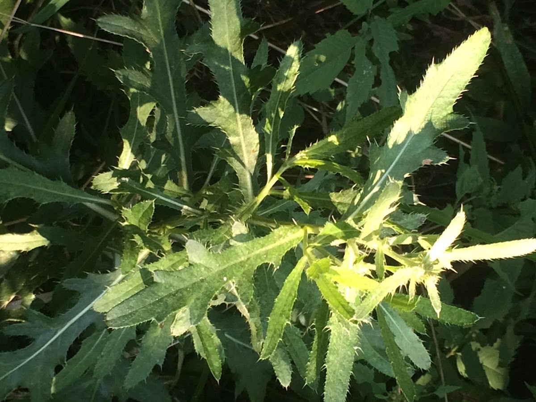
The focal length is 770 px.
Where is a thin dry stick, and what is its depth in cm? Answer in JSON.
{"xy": [64, 31], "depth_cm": 53.0}
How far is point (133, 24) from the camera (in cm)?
41.6
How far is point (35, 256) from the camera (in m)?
0.520
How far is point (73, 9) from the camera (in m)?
0.571
